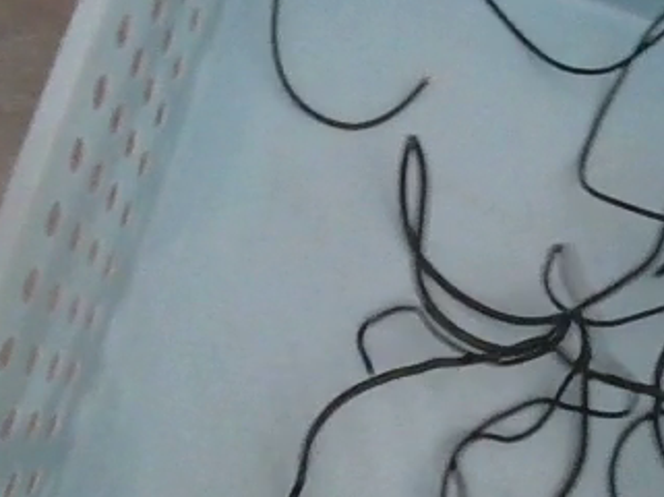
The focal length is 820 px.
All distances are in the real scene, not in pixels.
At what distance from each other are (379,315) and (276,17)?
0.314 feet

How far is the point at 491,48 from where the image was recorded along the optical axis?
0.262m

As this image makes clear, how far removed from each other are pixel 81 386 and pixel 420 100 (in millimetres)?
132

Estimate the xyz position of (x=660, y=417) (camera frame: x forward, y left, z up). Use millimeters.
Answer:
(241, -100, -51)

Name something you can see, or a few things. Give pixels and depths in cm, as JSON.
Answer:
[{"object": "blue basket", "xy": [50, 297], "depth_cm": 18.3}]

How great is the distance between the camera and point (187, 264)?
24.1 cm

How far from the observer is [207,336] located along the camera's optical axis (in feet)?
0.778

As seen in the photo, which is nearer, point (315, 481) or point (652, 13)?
point (315, 481)

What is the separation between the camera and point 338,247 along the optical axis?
0.245m

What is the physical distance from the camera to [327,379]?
0.237 metres

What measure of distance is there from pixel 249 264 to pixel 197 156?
0.036 meters

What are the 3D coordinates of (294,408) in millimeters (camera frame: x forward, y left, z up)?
(234, 11, -47)

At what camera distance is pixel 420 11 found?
0.860 feet

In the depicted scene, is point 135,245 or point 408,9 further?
point 408,9

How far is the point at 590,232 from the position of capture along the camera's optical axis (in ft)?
0.824

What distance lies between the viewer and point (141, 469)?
22.7 cm

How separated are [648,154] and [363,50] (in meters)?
0.095
